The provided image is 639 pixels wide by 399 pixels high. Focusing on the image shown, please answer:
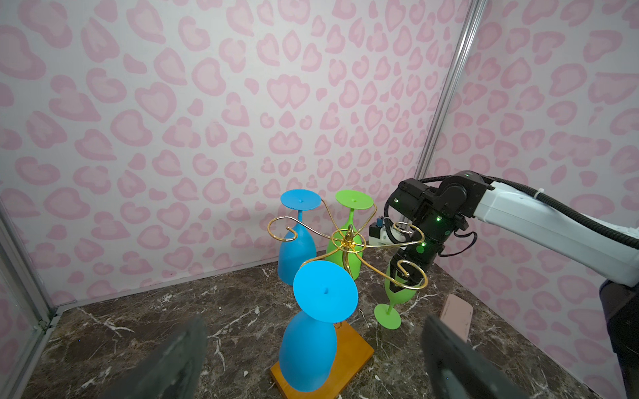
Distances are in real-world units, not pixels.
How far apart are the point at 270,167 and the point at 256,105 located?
162 mm

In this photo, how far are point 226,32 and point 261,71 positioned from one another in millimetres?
102

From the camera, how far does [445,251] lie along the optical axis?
0.929 metres

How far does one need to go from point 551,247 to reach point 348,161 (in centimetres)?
54.3

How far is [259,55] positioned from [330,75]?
7.85 inches

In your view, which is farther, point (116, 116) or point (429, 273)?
point (429, 273)

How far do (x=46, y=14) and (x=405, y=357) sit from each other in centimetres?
94.6

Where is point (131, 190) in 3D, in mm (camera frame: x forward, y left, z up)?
(517, 443, 19)

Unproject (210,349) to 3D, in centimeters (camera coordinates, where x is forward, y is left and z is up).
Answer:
(49.9, 24.5, -31.5)

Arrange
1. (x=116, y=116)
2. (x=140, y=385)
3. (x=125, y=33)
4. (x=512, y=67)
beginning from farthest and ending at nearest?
(x=512, y=67) > (x=116, y=116) > (x=125, y=33) > (x=140, y=385)

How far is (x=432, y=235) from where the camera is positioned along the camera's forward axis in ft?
1.455

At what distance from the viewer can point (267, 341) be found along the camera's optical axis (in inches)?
20.98

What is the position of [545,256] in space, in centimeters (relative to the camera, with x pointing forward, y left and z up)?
(67.3, -64.9, -15.3)

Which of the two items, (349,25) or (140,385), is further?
(349,25)

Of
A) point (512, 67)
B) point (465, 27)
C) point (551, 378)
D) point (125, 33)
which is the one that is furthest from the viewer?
point (465, 27)

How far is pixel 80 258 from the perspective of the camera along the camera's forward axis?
20.52 inches

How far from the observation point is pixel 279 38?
542 mm

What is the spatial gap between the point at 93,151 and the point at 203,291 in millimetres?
401

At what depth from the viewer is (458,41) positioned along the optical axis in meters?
0.782

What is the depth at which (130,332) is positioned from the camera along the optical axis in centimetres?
50.0

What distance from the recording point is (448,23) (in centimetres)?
74.0

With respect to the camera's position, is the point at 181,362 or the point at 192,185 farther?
the point at 192,185

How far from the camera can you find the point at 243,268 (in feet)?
2.349
